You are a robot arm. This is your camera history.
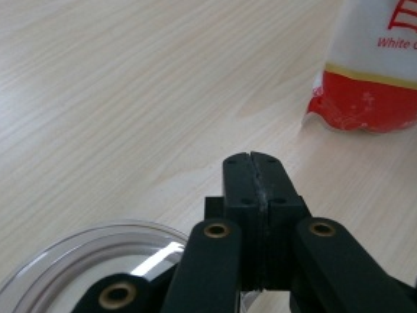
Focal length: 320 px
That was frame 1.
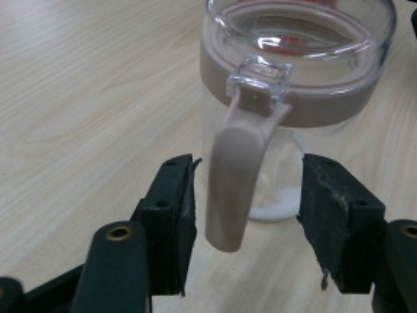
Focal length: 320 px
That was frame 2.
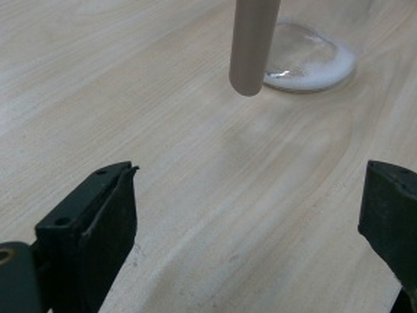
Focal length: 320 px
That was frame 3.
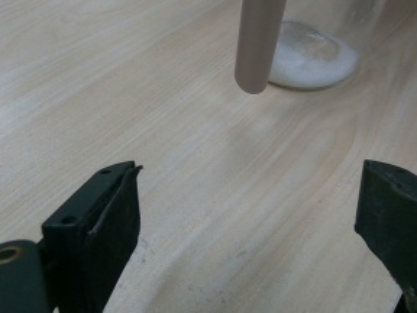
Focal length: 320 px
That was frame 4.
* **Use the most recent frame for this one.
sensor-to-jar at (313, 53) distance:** 0.21m
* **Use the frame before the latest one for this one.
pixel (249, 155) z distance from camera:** 0.16m
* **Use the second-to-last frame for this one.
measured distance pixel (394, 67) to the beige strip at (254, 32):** 0.13m
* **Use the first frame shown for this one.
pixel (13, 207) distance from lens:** 0.21m
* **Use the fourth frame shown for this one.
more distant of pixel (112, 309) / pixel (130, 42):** pixel (130, 42)
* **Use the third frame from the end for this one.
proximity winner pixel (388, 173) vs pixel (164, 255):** pixel (164, 255)
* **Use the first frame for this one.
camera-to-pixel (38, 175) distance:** 0.23m
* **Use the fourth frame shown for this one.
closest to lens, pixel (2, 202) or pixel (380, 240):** pixel (380, 240)
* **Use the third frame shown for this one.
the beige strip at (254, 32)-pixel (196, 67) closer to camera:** the beige strip at (254, 32)
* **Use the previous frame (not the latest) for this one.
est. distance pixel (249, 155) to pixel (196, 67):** 0.07m
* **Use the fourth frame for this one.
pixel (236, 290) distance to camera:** 0.12m
